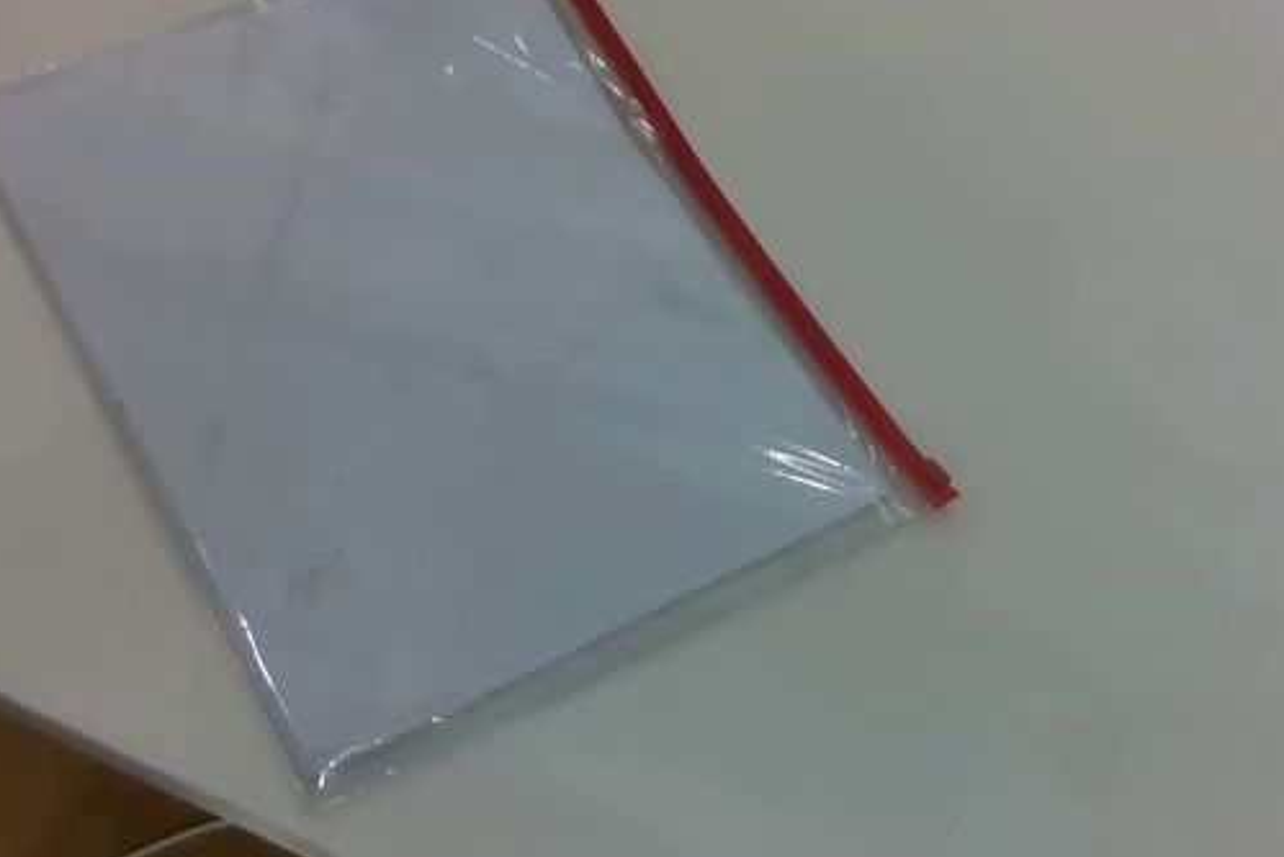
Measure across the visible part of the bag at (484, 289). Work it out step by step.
True span: about 23.4 cm
Endpoints: (136, 469), (706, 175)
Span in pixels = sqrt((706 - 136)^2 + (469 - 175)^2) = 641 px
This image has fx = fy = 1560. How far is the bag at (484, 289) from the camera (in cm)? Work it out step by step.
Depth = focal length * true span / span in pixels = 1560 * 23.4 / 641 = 56.9 cm
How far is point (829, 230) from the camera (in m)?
0.597
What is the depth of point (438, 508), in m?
0.522
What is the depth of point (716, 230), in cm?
59.0
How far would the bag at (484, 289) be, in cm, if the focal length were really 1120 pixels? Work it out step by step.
Depth = focal length * true span / span in pixels = 1120 * 23.4 / 641 = 40.9 cm
